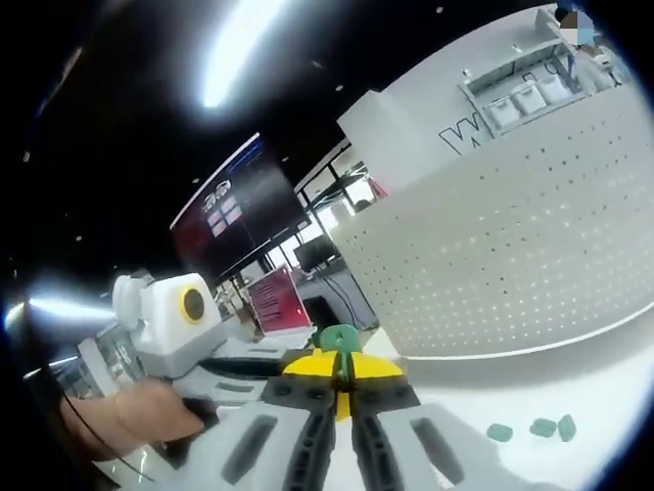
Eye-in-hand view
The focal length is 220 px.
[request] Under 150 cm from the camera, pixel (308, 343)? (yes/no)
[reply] Yes.
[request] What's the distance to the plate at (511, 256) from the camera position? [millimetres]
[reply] 244 mm.
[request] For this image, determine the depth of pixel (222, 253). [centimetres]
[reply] 69.1 cm.
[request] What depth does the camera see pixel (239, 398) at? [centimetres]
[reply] 9.1 cm.
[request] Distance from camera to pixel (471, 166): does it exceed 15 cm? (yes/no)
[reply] Yes.
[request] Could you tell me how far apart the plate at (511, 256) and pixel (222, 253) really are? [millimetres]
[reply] 806 mm.
